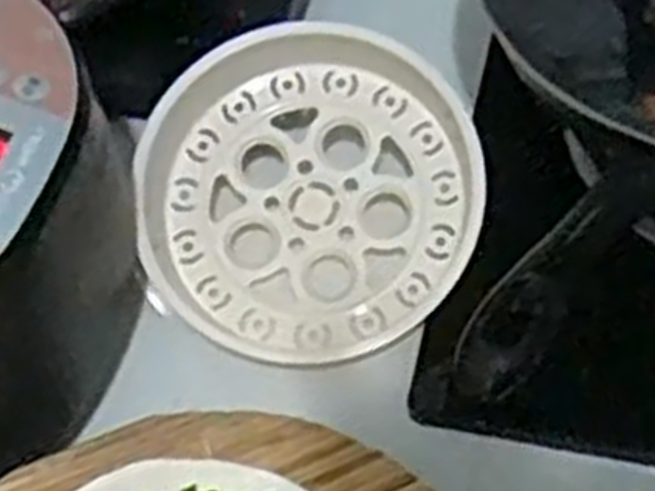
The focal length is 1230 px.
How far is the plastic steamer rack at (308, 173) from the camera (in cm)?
76.3
